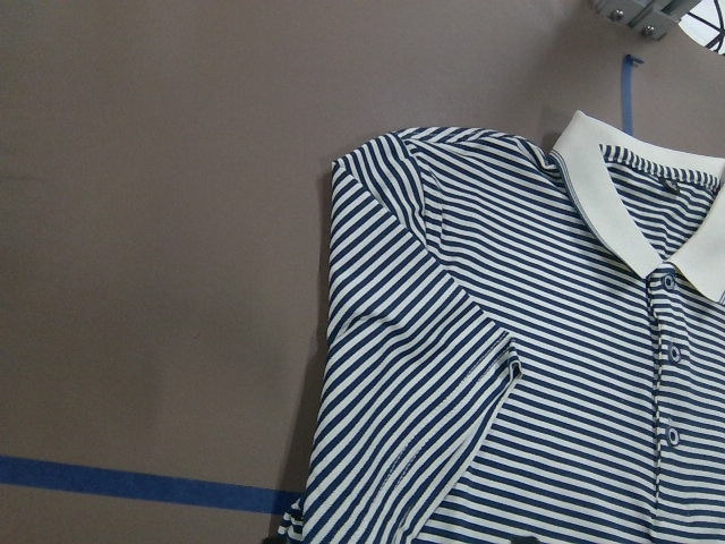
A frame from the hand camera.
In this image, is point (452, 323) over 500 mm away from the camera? nope
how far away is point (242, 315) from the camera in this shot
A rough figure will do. 249 mm
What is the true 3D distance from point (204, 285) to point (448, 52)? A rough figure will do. 225 mm
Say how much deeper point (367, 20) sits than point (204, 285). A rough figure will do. 84 mm
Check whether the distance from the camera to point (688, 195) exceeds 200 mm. yep
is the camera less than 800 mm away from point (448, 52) yep
